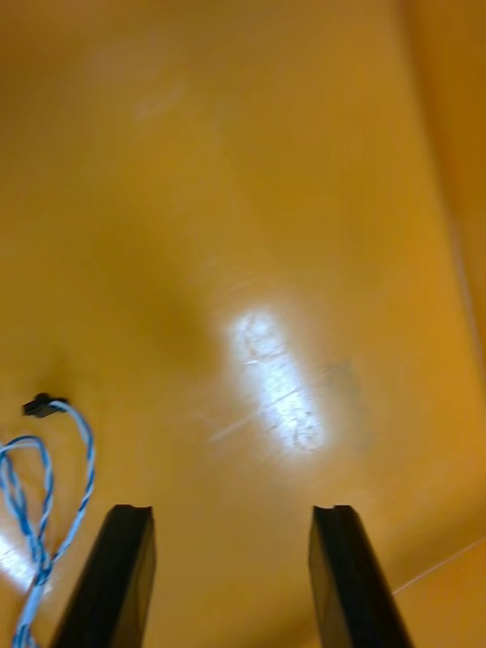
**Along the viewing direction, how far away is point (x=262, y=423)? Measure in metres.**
0.162 metres

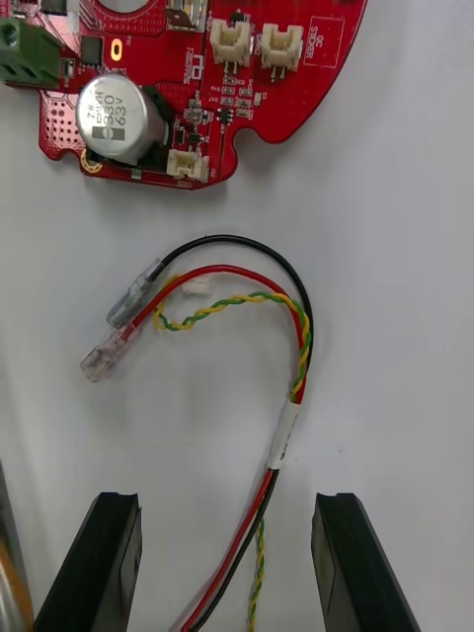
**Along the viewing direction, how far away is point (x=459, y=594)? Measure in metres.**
0.141 metres

